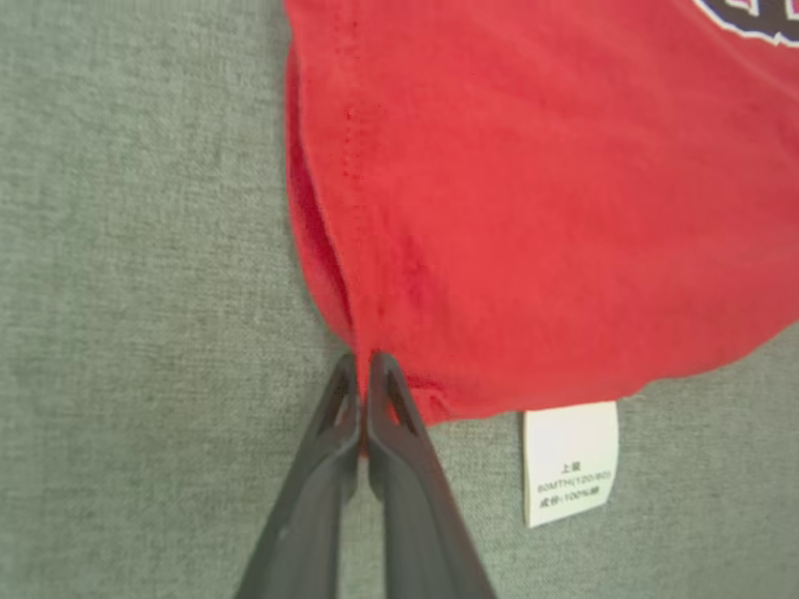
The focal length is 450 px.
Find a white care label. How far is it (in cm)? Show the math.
Location: (569, 462)
Edge pixels: (569, 408), (573, 516)
Apparent span = √((573 - 569)² + (516 - 408)²) = 108 px
Actual span ≈ 2.7 cm
Distance = focal length × actual span / apparent span = 450 × 2.7 / 108 = 11.2 cm
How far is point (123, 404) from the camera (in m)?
0.086
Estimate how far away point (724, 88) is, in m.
0.134
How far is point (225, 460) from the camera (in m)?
0.090
